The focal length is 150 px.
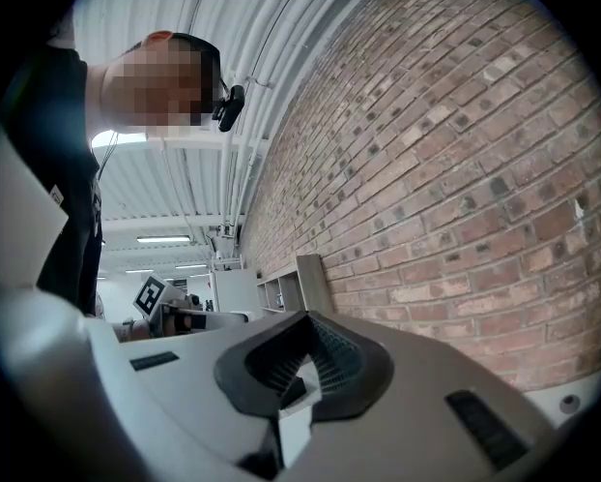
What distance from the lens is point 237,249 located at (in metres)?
3.966

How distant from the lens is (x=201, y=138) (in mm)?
1185

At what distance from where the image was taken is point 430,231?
11.55 inches

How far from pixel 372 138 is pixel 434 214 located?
32.2 centimetres

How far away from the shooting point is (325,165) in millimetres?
636

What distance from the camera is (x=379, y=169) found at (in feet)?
1.332

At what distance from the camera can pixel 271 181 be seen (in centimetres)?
131.5

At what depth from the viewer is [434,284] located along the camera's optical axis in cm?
28.5

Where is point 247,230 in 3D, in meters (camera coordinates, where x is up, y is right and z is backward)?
(0.179, -0.929, -2.507)

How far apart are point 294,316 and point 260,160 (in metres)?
1.774

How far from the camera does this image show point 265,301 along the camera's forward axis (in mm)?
1257

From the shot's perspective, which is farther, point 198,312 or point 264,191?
point 264,191

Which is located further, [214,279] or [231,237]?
[231,237]

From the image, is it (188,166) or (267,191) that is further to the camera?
(188,166)

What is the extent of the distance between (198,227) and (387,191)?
3876 millimetres

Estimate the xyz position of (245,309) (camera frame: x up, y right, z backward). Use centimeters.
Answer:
(-76.8, -62.1, -152.1)

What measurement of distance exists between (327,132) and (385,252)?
1.982ft
